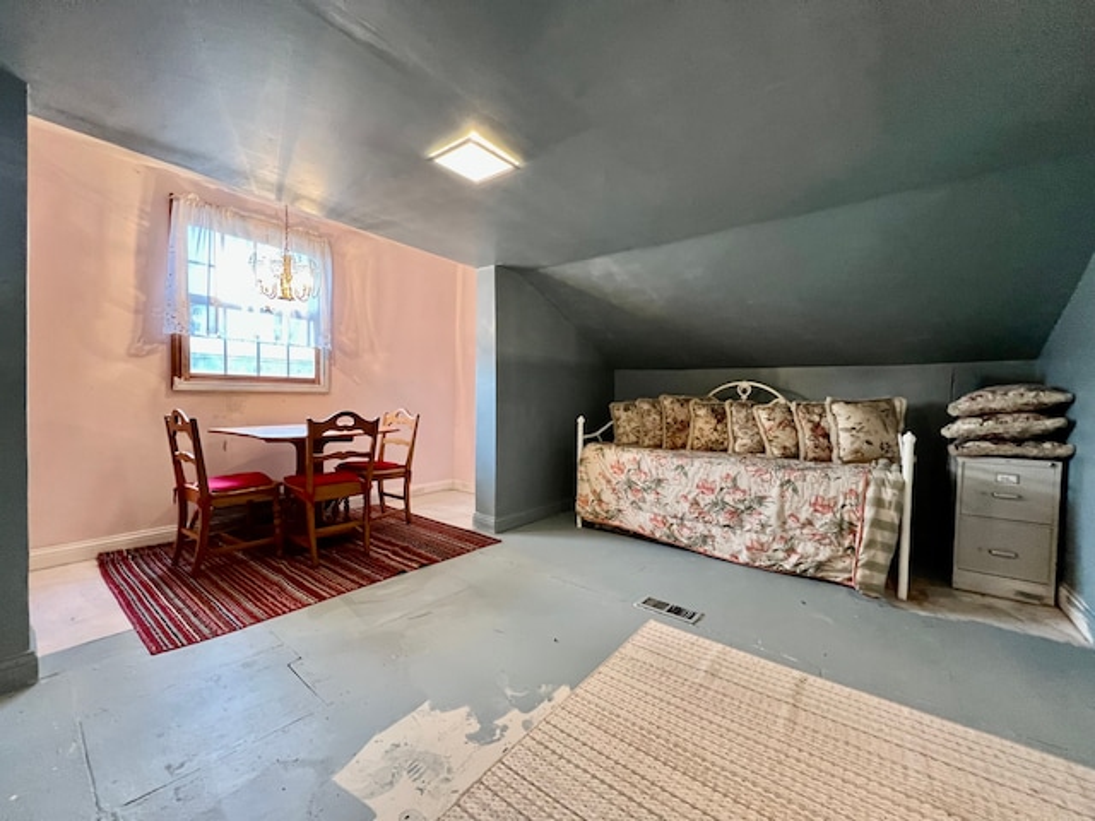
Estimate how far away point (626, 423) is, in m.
3.771
